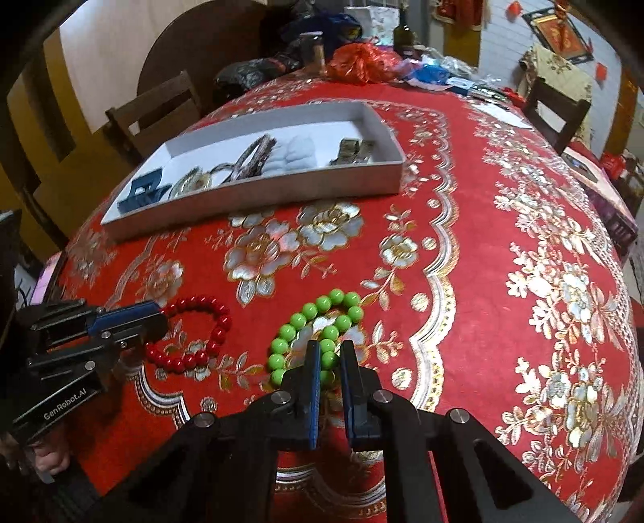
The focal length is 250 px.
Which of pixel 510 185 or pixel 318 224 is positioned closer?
pixel 318 224

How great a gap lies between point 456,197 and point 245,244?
19.7cm

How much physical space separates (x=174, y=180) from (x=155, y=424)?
304 mm

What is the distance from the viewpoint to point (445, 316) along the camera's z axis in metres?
0.142

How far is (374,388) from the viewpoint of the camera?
0.083 metres

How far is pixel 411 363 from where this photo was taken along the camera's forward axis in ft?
0.424

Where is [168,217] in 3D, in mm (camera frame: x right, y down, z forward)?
(-158, -69, 209)

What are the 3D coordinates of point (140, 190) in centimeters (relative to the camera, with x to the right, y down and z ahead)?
(-26.3, -13.6, 26.4)

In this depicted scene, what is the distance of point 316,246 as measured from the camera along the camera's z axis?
0.597ft

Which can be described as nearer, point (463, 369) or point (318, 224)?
point (463, 369)

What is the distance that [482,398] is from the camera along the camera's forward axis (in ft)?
0.365

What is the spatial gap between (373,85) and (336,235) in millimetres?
598

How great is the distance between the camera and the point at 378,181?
0.196 metres

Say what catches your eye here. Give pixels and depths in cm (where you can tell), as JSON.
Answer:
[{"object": "metal watch band", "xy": [354, 151]}, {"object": "white box", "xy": [258, 193], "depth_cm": 20.0}, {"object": "red bead bracelet", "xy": [221, 321]}, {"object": "green bead bracelet", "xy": [300, 320]}]

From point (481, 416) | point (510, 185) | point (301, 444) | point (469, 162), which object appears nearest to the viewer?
point (301, 444)

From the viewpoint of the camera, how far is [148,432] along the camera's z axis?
0.113 meters

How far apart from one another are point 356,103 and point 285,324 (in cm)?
34.1

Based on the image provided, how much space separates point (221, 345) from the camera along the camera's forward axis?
0.477ft
